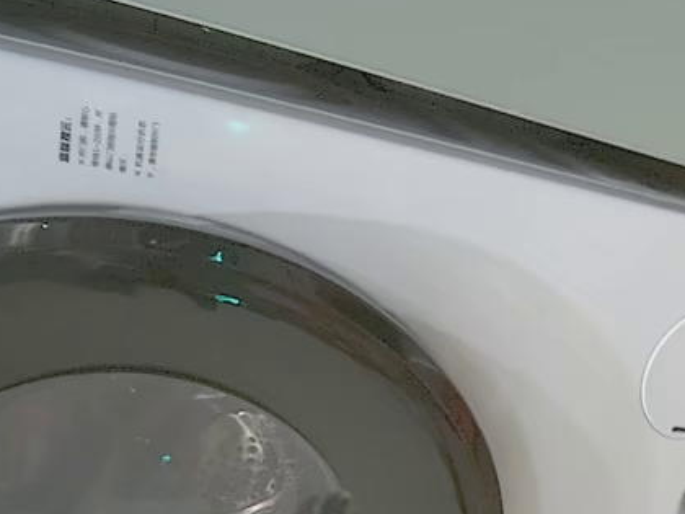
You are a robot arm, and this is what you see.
Prompt: What is the distance between the camera and pixel [656, 403]? Reply in plain English.
Response: It's about 565 millimeters away.

Prompt: i need the depth for pixel [286, 454]
Reply in plain English.
Response: It's about 547 millimeters away.

Prompt: What's the z-distance of pixel [464, 304] from the camera? Reply in plain English.
Response: I'd estimate 521 millimeters.

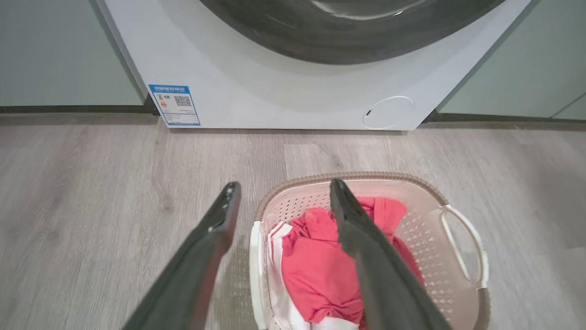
Prompt: What is the distance between the camera and pixel [98, 273]? Reply in plain English.
Response: It's about 356 millimeters away.

Prompt: i need the depth for pixel [499, 145]
Reply in plain English.
Response: It's about 644 millimeters away.

Prompt: What's the z-distance of pixel [398, 168] from the camera? Reply in plain English.
Response: I'd estimate 543 millimeters.

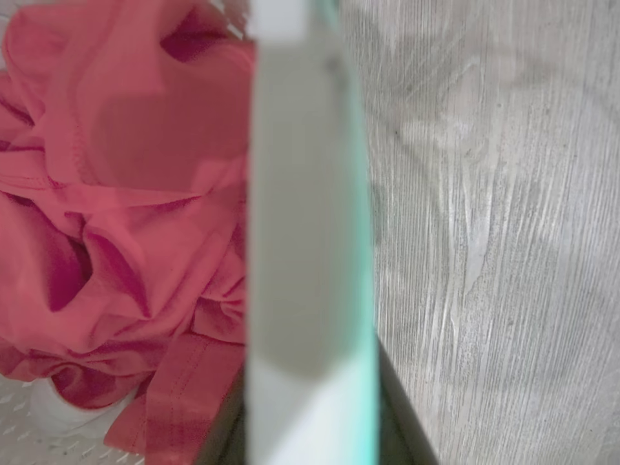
Prompt: What is the distance between the camera and pixel [613, 116]? Reply in plain English.
Response: It's about 180 millimeters away.

Prompt: i need the depth for pixel [414, 79]
Reply in plain English.
Response: It's about 199 millimeters away.

Prompt: What's the z-distance of pixel [180, 331] from the camera? Reply in plain English.
Response: I'd estimate 164 millimeters.

